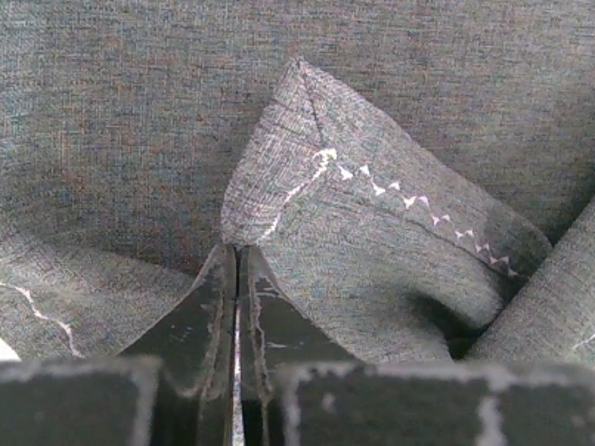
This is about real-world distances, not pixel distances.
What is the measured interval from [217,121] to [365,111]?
5.2 cm

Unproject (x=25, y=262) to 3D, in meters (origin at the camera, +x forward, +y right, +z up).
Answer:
(0.180, -0.088, -0.013)

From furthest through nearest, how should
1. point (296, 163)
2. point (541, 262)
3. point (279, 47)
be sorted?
point (541, 262) > point (279, 47) > point (296, 163)

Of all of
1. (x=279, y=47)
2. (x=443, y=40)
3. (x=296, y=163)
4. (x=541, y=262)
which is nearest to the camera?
(x=296, y=163)

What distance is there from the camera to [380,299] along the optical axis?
221mm

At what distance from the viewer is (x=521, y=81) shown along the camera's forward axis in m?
0.235

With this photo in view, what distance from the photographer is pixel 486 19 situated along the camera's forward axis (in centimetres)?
22.0

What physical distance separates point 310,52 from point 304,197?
0.055 metres

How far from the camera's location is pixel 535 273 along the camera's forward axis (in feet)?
0.773

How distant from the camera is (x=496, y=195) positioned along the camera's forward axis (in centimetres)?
24.9

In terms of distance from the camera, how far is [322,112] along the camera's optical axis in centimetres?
17.5

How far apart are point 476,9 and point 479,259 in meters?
0.095

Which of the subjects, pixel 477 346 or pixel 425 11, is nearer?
pixel 425 11

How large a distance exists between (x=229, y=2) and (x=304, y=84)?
44mm

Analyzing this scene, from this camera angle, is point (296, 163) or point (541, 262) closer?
point (296, 163)

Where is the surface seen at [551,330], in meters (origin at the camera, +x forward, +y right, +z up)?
(0.223, 0.093, -0.039)

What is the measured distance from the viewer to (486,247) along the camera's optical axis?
0.755 feet

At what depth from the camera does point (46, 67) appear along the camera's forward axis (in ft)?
0.564

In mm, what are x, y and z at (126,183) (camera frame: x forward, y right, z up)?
(197, -60, 14)

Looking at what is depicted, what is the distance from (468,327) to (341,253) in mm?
69

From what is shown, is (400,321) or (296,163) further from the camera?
(400,321)

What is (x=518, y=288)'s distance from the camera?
24.2 centimetres

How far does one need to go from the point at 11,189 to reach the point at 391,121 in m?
0.126
